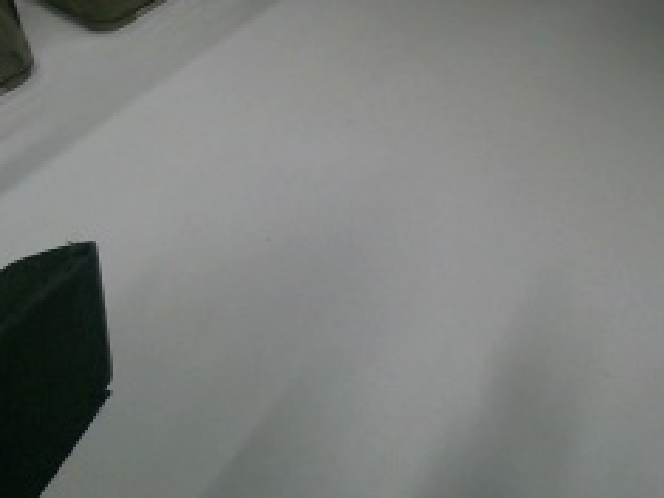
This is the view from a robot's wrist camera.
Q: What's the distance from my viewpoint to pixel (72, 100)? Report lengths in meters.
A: 0.188 m
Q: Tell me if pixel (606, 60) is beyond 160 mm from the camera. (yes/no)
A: yes
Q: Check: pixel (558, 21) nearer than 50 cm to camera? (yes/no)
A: yes
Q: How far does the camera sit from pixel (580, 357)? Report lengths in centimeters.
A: 14.8 cm
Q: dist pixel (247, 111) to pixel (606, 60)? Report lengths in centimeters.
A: 13.5 cm
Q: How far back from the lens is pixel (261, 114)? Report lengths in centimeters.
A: 19.0 cm
